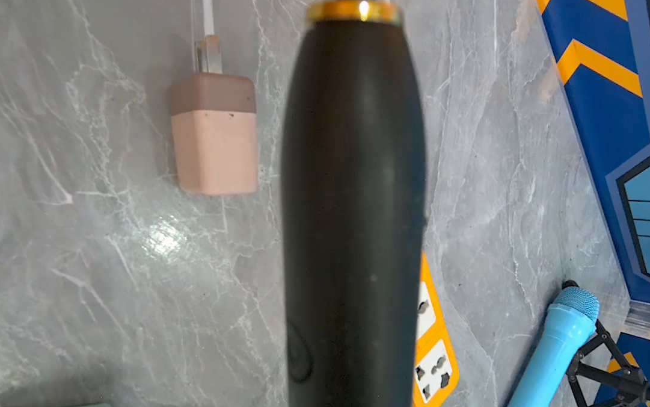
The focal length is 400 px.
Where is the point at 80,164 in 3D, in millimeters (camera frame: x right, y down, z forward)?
(-103, -14, 183)

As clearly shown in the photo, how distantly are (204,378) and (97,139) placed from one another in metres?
0.123

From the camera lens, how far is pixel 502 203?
1.221 feet

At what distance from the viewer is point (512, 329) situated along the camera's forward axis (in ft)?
1.320

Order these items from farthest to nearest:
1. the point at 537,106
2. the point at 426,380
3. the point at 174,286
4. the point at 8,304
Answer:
1. the point at 537,106
2. the point at 426,380
3. the point at 174,286
4. the point at 8,304

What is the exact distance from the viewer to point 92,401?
0.188m

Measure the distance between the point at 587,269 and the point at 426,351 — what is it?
353 mm

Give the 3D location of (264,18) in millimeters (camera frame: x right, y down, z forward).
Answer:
(-31, -89, 229)

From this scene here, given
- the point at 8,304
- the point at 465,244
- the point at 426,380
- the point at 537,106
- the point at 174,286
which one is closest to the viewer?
the point at 8,304

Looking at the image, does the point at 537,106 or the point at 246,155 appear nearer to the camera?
the point at 246,155

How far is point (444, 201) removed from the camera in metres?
0.323

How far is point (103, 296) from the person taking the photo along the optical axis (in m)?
0.189

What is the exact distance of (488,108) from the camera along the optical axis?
13.71 inches

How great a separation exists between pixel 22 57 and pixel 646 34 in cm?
46.4

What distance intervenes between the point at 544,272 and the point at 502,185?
13.3cm

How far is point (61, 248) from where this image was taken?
18.0cm

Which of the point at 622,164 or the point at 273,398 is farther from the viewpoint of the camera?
the point at 622,164

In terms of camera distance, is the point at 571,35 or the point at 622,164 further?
the point at 622,164

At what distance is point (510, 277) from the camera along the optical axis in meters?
0.392

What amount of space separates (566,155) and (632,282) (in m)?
0.335

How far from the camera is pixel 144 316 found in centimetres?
19.9

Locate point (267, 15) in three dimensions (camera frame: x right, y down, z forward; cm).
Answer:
(-2.9, -9.1, 23.0)
